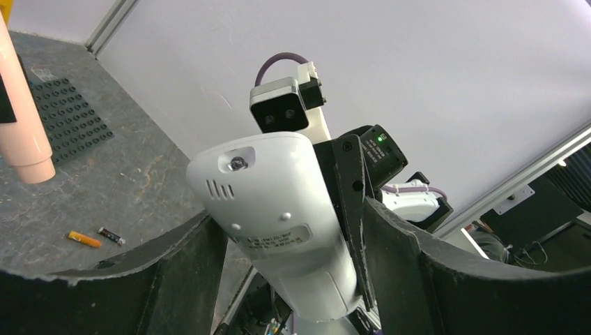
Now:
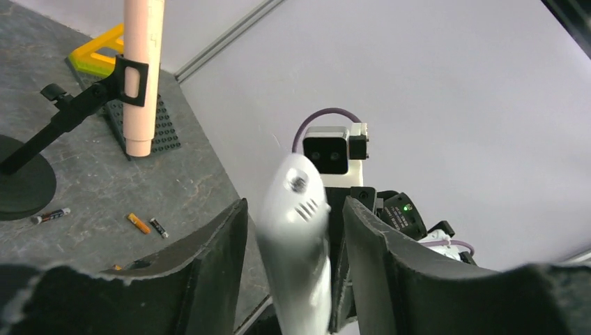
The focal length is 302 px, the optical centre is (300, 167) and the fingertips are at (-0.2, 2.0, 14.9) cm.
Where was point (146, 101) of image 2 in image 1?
[18, 115]
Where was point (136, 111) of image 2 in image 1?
[8, 129]
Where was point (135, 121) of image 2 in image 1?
[15, 142]
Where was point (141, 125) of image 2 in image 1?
[26, 146]
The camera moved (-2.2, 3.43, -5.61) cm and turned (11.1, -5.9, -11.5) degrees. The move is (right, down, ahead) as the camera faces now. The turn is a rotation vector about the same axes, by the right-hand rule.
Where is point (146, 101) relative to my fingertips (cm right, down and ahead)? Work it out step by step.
Match in image 1: (18, 115)
Lens distortion: small
Without the rotation = (18, 115) rotated by (-11.1, 5.9, 11.5) degrees = (86, 129)
Shift in x = 86 − 146 = -60 px
Pixels from centre = 86 − 300 = -214 px
Depth = (focal length × move right − pixels from centre × move ahead) / shift = (302 × (-2.2) − (-214) × (-5.61)) / (-60) = (-664.4 − 1200.54) / (-60) = -1864.94 / (-60) = 31.1 cm
Right of the camera ≈ -16.0 cm
Down from the camera ≈ -6.9 cm
Offset = (right, down, depth) − fingertips = (-16.0, -6.9, 31.1) − (-0.2, 2.0, 14.9) = (-15.8, -8.9, 16.2) cm
Between the fingers? no
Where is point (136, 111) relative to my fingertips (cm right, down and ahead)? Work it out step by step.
Match in image 1: (8, 129)
Lens distortion: small
Without the rotation = (8, 129) rotated by (-11.1, 5.9, 11.5) degrees = (74, 140)
Shift in x = 74 − 136 = -62 px
Pixels from centre = 74 − 300 = -226 px
Depth = (focal length × move right − pixels from centre × move ahead) / shift = (302 × (-2.2) − (-226) × (-5.61)) / (-62) = (-664.4 − 1267.86) / (-62) = -1932.26 / (-62) = 31.2 cm
Right of the camera ≈ -17.2 cm
Down from the camera ≈ -5.9 cm
Offset = (right, down, depth) − fingertips = (-17.2, -5.9, 31.2) − (-0.2, 2.0, 14.9) = (-17.0, -7.9, 16.3) cm
Between the fingers? no
